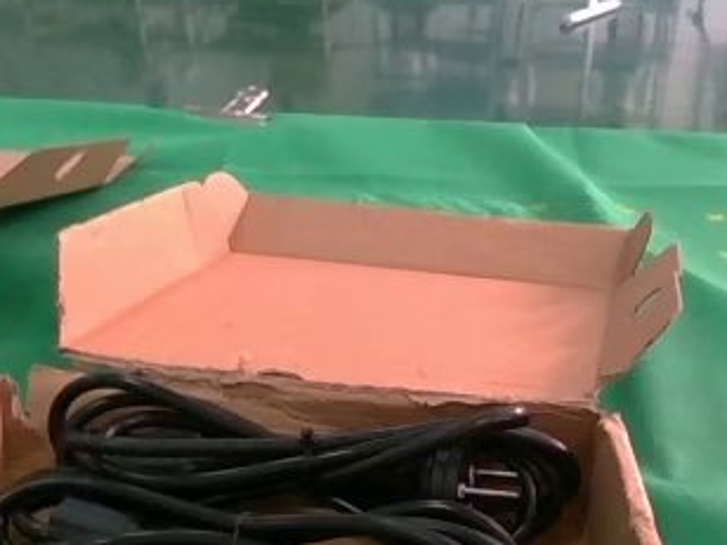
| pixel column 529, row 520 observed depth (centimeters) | 30.6 |
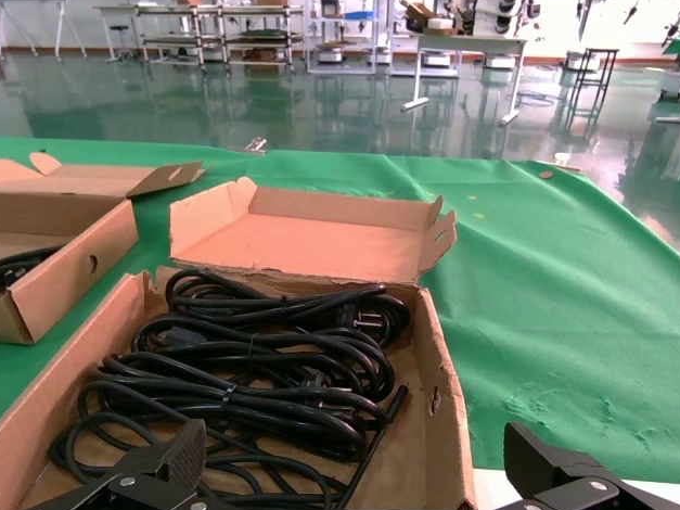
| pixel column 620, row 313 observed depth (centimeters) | 36.5 |
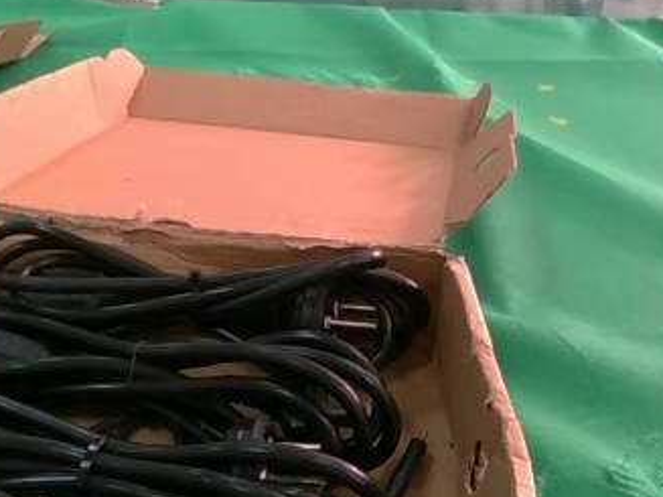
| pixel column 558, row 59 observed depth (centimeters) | 61.2 |
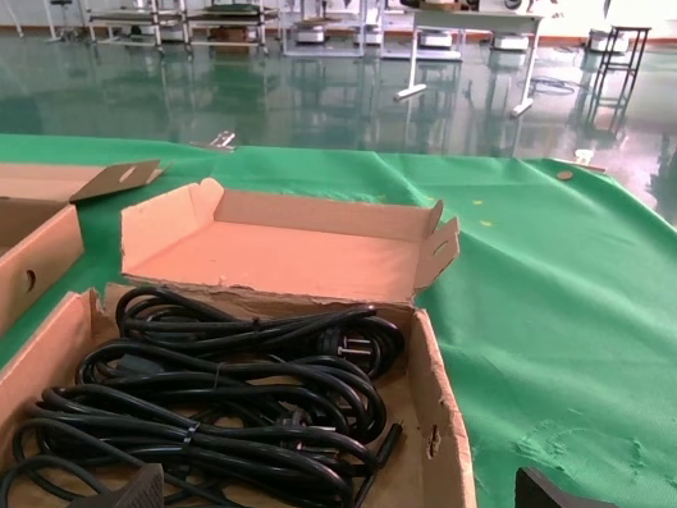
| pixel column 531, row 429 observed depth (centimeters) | 29.6 |
